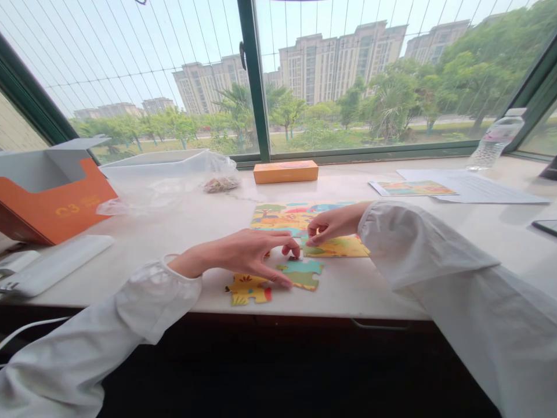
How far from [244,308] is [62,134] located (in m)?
1.169

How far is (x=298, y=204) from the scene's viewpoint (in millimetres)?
496

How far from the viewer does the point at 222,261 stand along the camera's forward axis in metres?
0.249

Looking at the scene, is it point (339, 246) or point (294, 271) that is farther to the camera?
point (339, 246)

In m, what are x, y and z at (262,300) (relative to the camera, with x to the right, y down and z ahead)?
(-0.022, 0.158, 0.244)

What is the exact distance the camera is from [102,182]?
0.455 meters

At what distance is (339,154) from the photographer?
822 millimetres

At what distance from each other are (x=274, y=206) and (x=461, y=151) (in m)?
0.943

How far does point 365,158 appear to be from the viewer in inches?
33.07

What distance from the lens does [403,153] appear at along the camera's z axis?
83.5 centimetres

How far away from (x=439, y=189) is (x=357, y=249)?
412 millimetres

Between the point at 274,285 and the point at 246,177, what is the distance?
1.881 feet

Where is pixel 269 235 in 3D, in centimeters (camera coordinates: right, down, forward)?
(-1.5, 5.4, 29.1)

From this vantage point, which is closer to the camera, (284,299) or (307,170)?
(284,299)

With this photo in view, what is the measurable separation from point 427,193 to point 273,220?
42.5cm

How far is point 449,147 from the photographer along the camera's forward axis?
2.780ft

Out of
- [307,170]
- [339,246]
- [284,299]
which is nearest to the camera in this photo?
[284,299]

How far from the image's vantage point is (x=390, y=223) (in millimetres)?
231

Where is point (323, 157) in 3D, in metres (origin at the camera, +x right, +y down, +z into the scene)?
(0.199, -0.304, 0.823)

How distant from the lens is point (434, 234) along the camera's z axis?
0.210 m

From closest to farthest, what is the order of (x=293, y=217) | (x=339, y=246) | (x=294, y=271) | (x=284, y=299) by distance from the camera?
(x=284, y=299) → (x=294, y=271) → (x=339, y=246) → (x=293, y=217)

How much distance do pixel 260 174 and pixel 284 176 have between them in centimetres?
8.5

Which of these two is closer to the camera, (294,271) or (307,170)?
(294,271)
